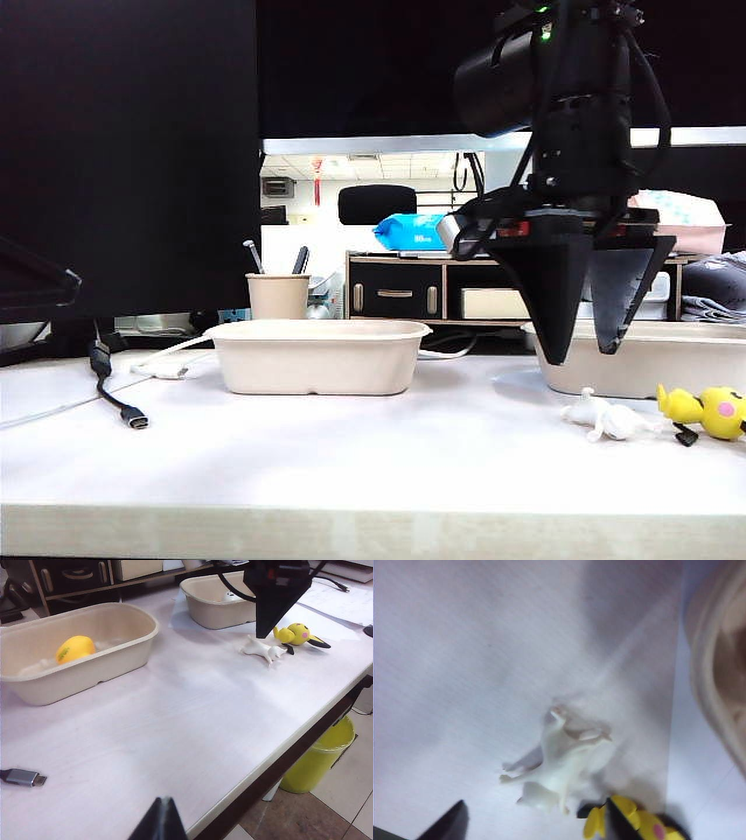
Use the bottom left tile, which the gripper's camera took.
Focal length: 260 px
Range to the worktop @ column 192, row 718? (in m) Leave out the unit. 0.27
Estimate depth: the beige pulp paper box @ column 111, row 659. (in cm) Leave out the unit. 29
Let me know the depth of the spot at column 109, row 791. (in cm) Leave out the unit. 21
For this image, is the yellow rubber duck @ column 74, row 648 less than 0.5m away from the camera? yes
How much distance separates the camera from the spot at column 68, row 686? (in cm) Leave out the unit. 27
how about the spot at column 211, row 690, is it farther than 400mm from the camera no
